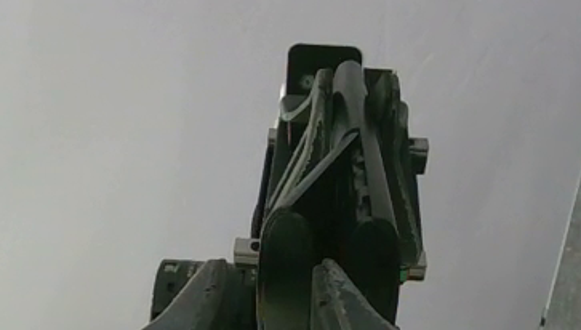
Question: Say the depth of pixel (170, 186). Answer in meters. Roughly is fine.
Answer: 0.73 m

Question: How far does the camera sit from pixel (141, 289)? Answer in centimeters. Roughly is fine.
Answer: 74 cm

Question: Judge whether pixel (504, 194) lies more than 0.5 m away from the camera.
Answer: yes

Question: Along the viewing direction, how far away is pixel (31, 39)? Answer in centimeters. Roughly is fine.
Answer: 72 cm

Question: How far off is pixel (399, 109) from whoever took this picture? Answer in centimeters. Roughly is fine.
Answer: 23 cm

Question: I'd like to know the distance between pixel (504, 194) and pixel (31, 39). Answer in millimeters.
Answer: 526 mm

